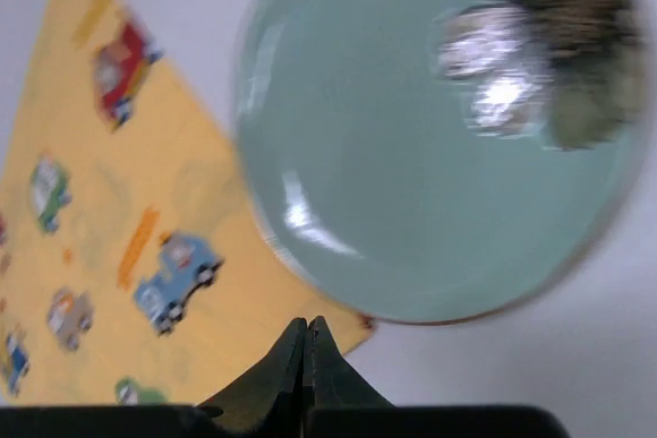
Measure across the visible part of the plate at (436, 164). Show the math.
Actual span ≈ 21.8 cm
Edges: (247, 30), (559, 270)
Span in the image = √((559 − 247)² + (270 − 30)²) = 394 px
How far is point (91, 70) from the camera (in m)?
0.35
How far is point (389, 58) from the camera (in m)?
0.22
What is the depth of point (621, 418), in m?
0.21
